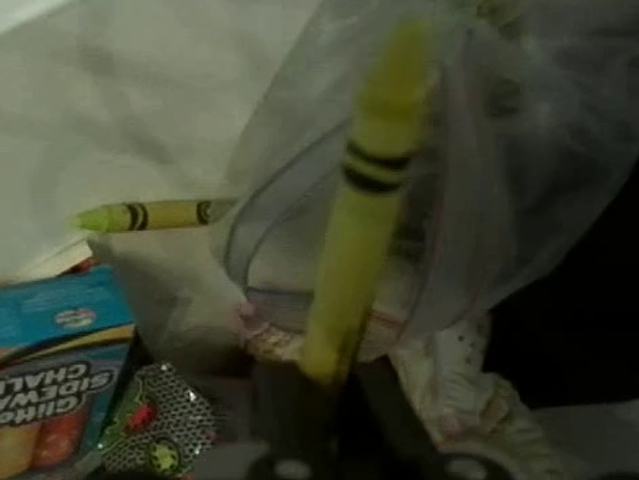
Q1. Can you tell how far pixel (x=586, y=130) is from the camera? Answer in a sentence.
A1. It's about 30.2 centimeters away.

Q2. Please report the distance between the lens and pixel (x=228, y=290). Answer in a sentence.
A2. The camera is 37.6 centimeters from pixel (x=228, y=290).

Q3. Camera-to-pixel (x=186, y=144) range? Tell me briefly.
A3. Somewhere near 30.1 centimeters.

Q4. I want to know how far pixel (x=501, y=16) is from the camera. Tell me briefly.
A4. Roughly 30.7 centimeters.

Q5. Is pixel (x=329, y=347) further away from the camera than pixel (x=425, y=458)?
A5. Yes.

Q6. What distance separates pixel (x=623, y=114) from the camera? Tell me briefly.
A6. 29.9 centimeters, roughly.

